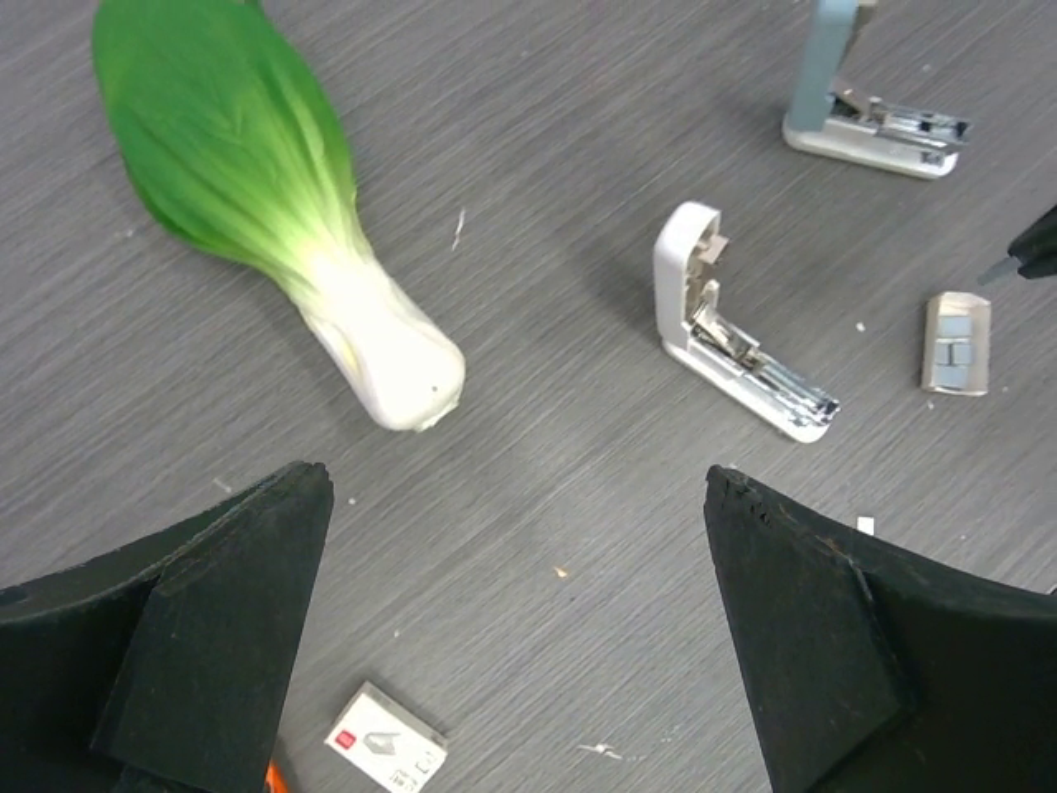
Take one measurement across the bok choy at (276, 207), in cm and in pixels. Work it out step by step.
True size ≈ 8.4 cm
Edge pixels: (197, 249), (351, 169)
Size in pixels = √((351 - 197)² + (249 - 169)²) = 174 px
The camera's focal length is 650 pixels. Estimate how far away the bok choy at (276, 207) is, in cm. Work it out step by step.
Depth = focal length · true size / size in pixels = 650 · 8.4 / 174 = 31.4 cm
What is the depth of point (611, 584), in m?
0.350
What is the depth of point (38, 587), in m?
0.078
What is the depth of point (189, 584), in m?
0.087
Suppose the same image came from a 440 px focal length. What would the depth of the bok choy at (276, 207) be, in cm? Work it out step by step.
Depth = focal length · true size / size in pixels = 440 · 8.4 / 174 = 21.2 cm
